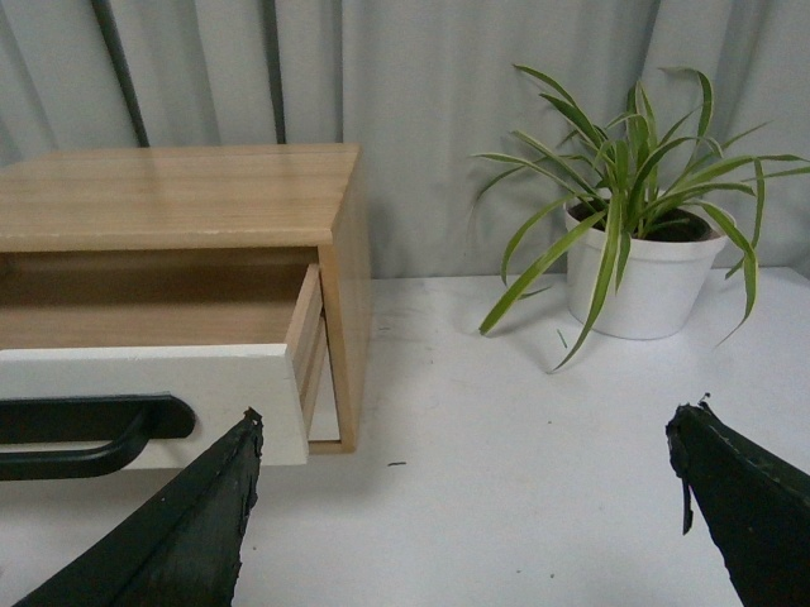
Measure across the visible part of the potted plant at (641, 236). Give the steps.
Real size ≈ 27.2 cm
Endpoints: (640, 337), (644, 90)
Apparent size = √((644 - 640)² + (337 - 90)²) = 247 px
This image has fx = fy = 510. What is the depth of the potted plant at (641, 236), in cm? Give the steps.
Depth = focal length · real size / apparent size = 510 · 27.2 / 247 = 56.2 cm
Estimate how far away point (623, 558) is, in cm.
34.5
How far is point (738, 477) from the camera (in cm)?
8.1
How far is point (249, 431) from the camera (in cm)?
9.4
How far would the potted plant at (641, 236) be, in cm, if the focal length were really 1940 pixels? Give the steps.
Depth = focal length · real size / apparent size = 1940 · 27.2 / 247 = 213.6 cm
